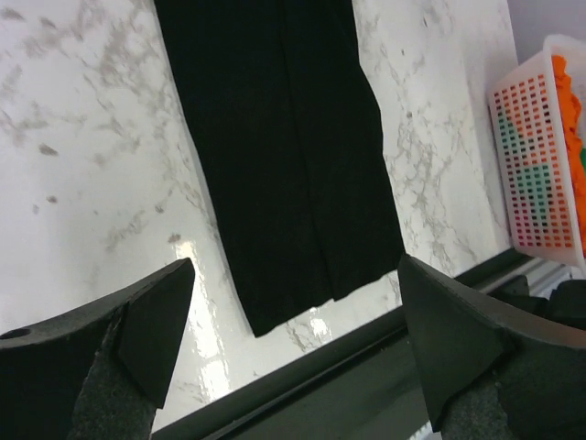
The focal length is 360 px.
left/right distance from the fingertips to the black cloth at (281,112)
0.014 m to the left
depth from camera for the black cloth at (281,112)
About 0.348 m
